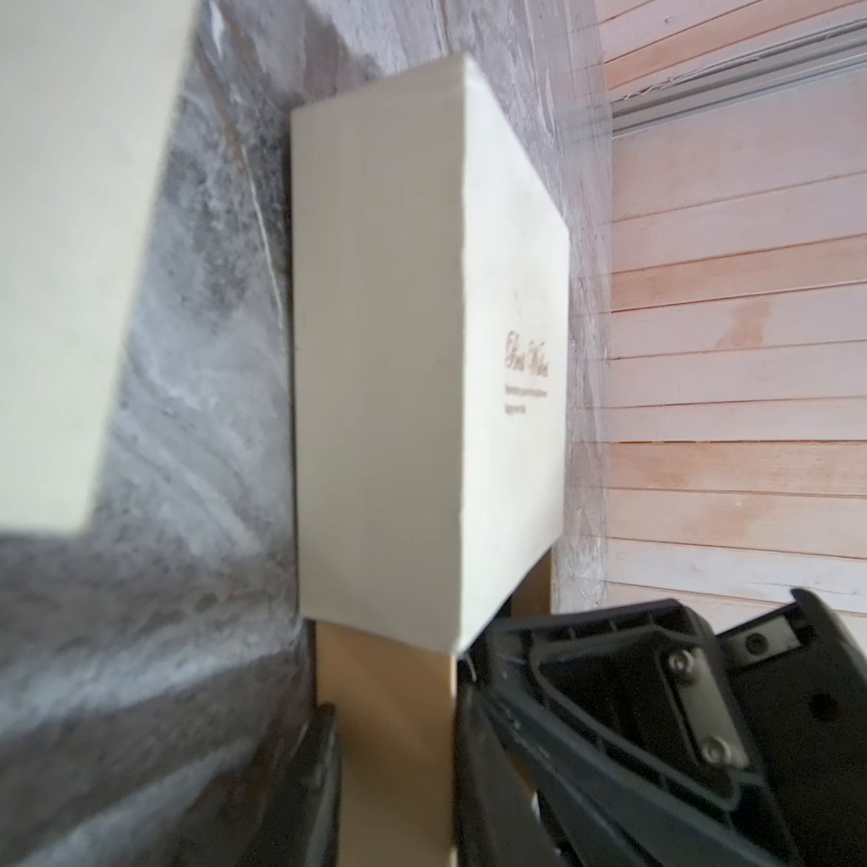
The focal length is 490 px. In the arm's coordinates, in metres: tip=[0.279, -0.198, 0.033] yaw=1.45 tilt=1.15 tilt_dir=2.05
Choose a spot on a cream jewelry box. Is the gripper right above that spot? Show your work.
Cream jewelry box: pixel (430, 360)
Going straight down, the gripper lands at: (320, 698)
Offset right in the picture ≈ -0.014 m, ignoring height (the point only appears right of the landing spot because of the viewpoint)
Offset up in the picture ≈ 0.062 m
Picture right, in the arm's axes = (cos(yaw), sin(yaw)) = (cos(1.45), sin(1.45)) = (0.121, 0.993)
Picture up, in the arm's axes = (-sin(yaw), cos(yaw)) = (-0.993, 0.121)
Move = offset right · picture right + offset up · picture up = -0.014 · (0.121, 0.993) + 0.062 · (-0.993, 0.121) = (-0.063, -0.006) m
Target = tip + move = (0.279, -0.198) + (-0.063, -0.006) = (0.216, -0.204) m
Length of the move = √((-0.063)² + (-0.006)²) = 0.063 m
Lined up (within 0.02 m)? 0.063 ≥ 0.02, so no
